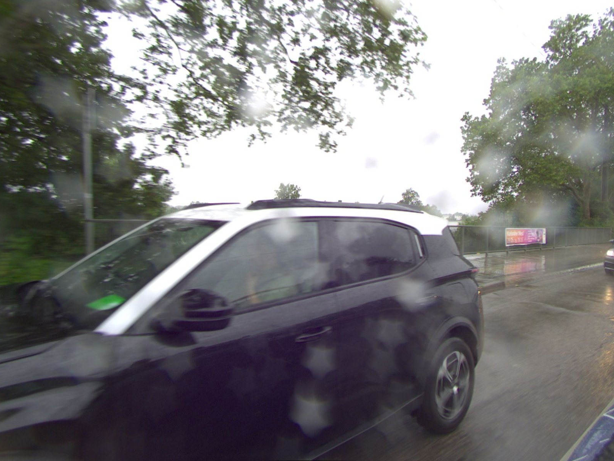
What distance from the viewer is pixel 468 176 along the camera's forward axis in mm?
32558

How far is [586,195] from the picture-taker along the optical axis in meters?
31.0

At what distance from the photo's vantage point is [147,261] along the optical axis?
8.87 feet

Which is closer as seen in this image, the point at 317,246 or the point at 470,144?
the point at 317,246

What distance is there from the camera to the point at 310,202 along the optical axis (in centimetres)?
232

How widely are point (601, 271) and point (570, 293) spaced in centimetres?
543

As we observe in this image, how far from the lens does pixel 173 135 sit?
9.98 m

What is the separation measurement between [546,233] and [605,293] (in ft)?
45.0

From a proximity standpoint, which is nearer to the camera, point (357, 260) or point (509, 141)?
point (357, 260)

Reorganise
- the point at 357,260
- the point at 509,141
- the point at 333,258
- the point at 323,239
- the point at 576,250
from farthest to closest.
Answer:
1. the point at 509,141
2. the point at 576,250
3. the point at 333,258
4. the point at 357,260
5. the point at 323,239

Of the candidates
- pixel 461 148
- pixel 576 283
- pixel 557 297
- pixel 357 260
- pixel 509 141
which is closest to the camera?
pixel 357 260

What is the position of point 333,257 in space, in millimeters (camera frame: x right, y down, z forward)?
(269, 265, 3856)

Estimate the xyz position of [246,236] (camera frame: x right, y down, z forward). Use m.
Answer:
(-0.34, 0.03, 2.13)

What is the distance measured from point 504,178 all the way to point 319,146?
27.8m

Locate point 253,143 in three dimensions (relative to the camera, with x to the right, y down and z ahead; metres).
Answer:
(-1.71, -2.69, 12.13)

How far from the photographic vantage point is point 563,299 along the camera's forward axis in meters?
7.41

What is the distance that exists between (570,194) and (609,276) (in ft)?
102

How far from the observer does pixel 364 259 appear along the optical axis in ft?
11.0

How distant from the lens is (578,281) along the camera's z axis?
9.78m

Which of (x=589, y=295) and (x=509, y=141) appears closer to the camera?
(x=589, y=295)

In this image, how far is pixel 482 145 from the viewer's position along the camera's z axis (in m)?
31.7

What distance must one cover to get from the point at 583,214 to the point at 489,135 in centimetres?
1100

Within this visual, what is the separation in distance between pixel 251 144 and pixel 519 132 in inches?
1036
